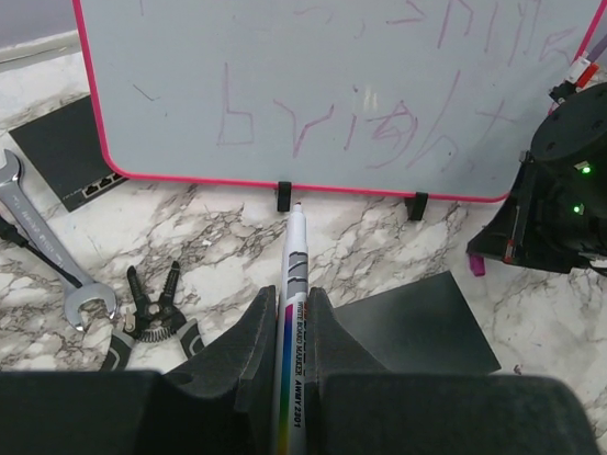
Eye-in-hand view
### the depth at point x=128, y=299?
A. 38.4 cm
B. 80.7 cm
A

### Could you estimate how far point x=398, y=367 is from the camera?
A. 127.4 cm
B. 35.8 cm
C. 67.5 cm
D. 240.5 cm
B

### Is point x=88, y=203 further away from the camera than point x=65, y=341?
A. Yes
B. No
A

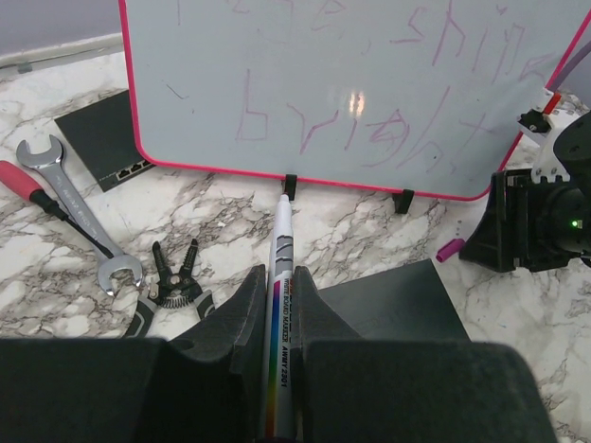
### the depth at point x=36, y=126?
A. 44.3 cm
B. 26.1 cm
A

### Could you estimate how far point x=2, y=328 is from the camera?
A. 79.9 cm
B. 33.7 cm
C. 51.9 cm
B

### Is point x=402, y=305 further away from the camera than point x=33, y=107?
A. No
B. Yes
A

